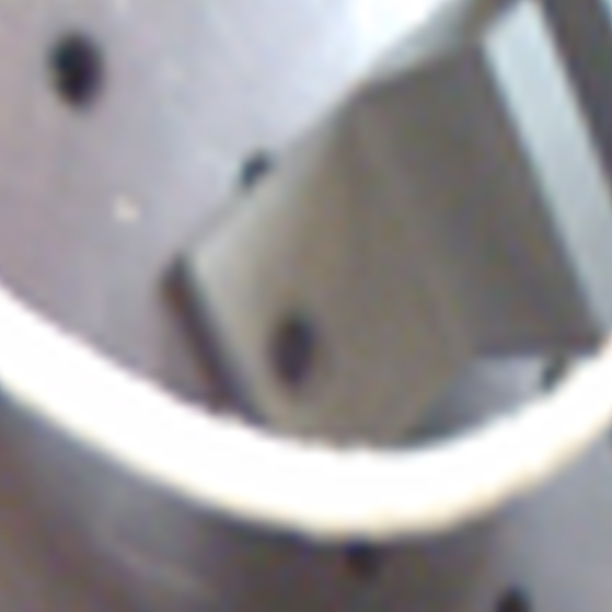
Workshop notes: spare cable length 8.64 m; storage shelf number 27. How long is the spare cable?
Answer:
8.64 m
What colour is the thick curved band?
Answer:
The thick curved band is white.
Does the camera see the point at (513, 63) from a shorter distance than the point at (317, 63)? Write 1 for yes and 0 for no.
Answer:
1
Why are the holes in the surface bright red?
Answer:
They aren't red; they're dark, nearly black.
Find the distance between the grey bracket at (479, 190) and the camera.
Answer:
13.2 cm
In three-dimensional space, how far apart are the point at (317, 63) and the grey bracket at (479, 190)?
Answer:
2.4 cm
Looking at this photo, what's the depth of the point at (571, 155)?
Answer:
12.7 cm
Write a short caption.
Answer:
A blurry close-up of an angled metal part on a surface with dark holes, with a bright curve passing in front.
